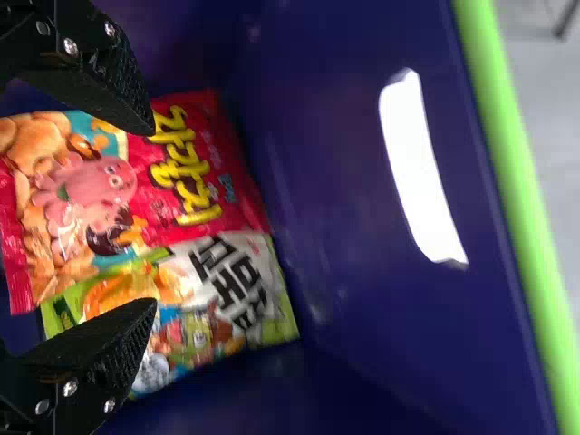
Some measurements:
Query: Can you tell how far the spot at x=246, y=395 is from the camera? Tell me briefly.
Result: Measured from the camera, the spot at x=246, y=395 is 32.4 centimetres away.
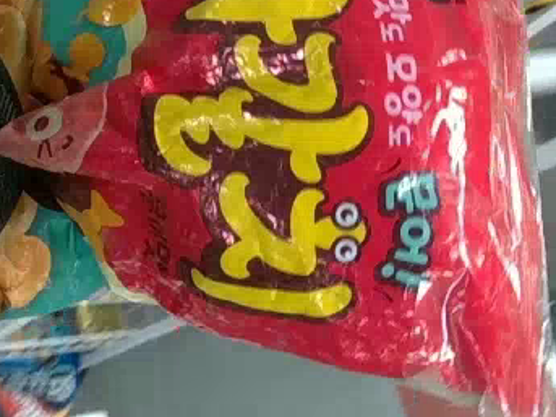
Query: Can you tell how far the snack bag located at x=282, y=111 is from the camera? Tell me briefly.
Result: Measured from the camera, the snack bag located at x=282, y=111 is 14.9 centimetres away.
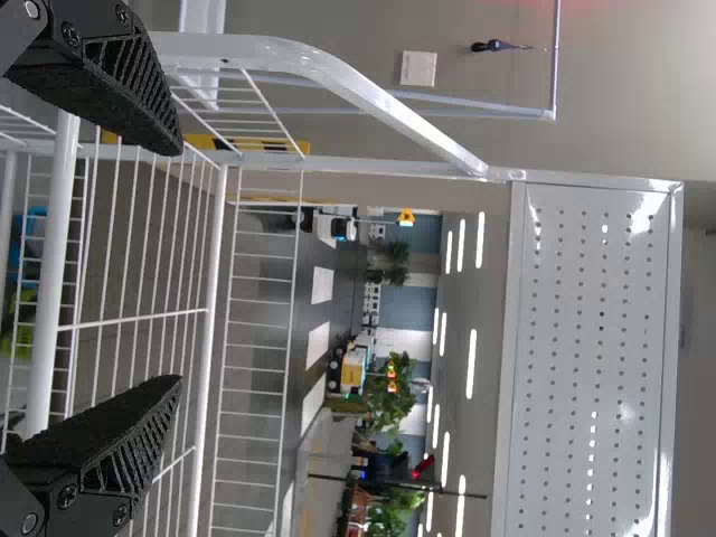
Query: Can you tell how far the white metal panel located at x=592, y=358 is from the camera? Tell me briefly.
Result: Measured from the camera, the white metal panel located at x=592, y=358 is 48.9 centimetres away.
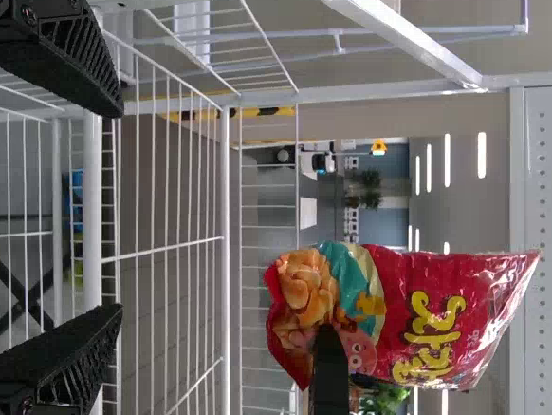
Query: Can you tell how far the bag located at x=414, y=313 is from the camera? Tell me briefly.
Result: Measured from the camera, the bag located at x=414, y=313 is 29.6 centimetres away.
